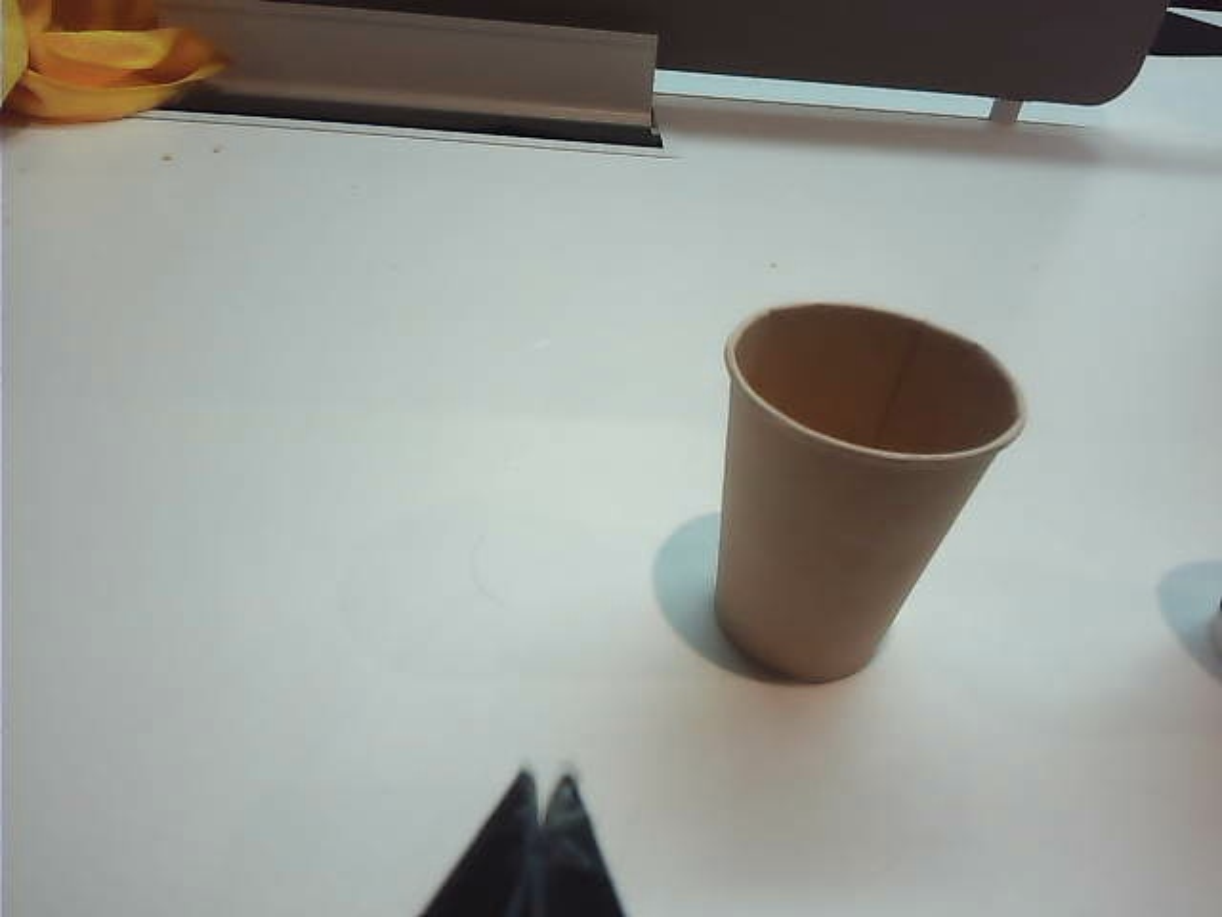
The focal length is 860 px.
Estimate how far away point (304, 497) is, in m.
0.306
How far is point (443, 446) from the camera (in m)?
0.337
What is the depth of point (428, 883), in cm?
20.6
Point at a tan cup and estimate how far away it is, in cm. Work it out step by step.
Pixel: (871, 415)
Endpoints: (863, 666), (877, 311)
Span in the image = sqrt((877 - 863)**2 + (666 - 311)**2) = 355 px
True span ~ 10.6 cm
Depth = focal length * true span / span in the image = 860 * 10.6 / 355 = 25.7 cm
